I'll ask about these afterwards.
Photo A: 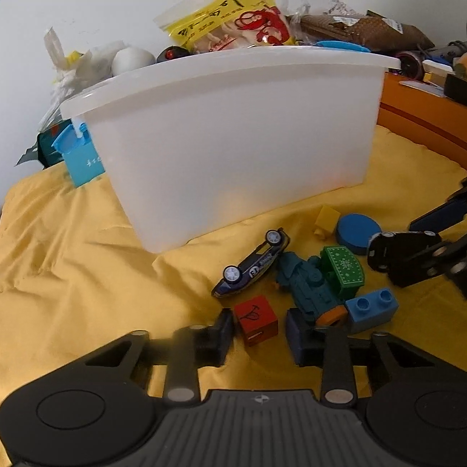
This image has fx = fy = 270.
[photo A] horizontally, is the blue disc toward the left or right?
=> right
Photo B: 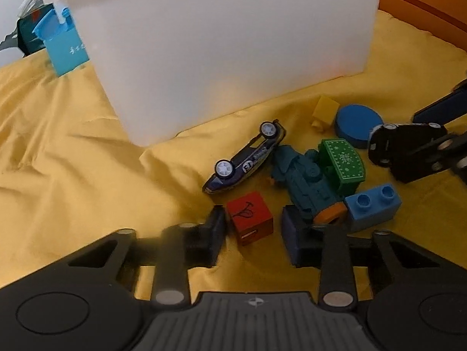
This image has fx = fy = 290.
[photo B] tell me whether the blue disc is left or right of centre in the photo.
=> right
